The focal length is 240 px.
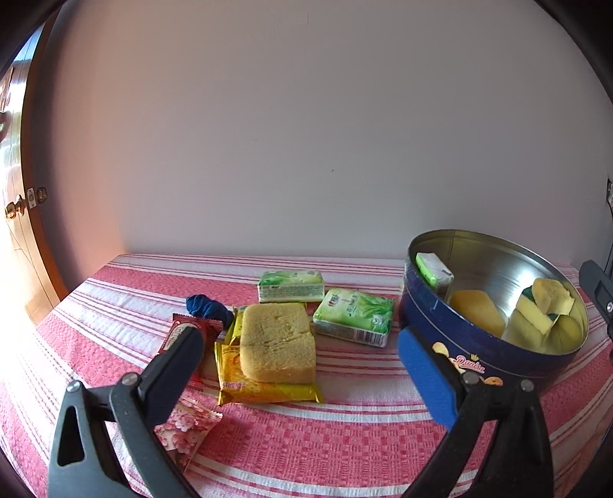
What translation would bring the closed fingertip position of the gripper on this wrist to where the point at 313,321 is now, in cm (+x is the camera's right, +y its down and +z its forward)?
(1.3, 2.2, 8.5)

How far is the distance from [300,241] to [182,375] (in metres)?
0.308

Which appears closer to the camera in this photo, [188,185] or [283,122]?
[283,122]

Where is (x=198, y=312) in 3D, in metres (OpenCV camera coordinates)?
(-0.100, 0.049, 0.211)

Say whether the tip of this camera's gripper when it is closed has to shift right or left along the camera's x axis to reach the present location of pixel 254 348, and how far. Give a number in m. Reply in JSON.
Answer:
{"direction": "left", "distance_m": 0.031}

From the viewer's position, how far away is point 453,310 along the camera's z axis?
0.467 feet

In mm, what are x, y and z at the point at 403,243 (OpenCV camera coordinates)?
(167, -29, 351)

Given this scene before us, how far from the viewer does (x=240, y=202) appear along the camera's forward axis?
35.5 cm

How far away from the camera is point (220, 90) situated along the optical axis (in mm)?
274

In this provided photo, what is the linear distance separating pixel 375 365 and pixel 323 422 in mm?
70

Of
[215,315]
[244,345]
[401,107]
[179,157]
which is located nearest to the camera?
[244,345]

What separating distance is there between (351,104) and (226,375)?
347 mm

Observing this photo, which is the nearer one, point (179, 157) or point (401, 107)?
point (401, 107)

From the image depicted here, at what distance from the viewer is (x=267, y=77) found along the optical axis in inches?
10.27

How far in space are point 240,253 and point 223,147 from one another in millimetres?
181

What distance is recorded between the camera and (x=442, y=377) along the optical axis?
0.064 m

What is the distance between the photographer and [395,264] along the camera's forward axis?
342mm

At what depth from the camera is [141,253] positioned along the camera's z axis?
0.427m

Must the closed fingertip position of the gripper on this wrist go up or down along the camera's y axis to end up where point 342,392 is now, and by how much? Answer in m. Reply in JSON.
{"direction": "down", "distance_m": 0.068}

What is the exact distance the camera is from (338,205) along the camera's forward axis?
13.35 inches

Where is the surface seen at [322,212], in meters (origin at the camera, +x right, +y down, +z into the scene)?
(0.034, -0.074, 0.347)

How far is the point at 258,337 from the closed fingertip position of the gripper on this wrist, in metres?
0.046

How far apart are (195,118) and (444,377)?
0.420 meters

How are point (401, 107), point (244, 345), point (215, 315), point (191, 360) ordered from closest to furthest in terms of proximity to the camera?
1. point (191, 360)
2. point (244, 345)
3. point (215, 315)
4. point (401, 107)

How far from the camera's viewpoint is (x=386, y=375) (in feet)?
0.564

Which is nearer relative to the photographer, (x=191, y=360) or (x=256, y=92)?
(x=191, y=360)

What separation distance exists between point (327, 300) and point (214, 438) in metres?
0.160
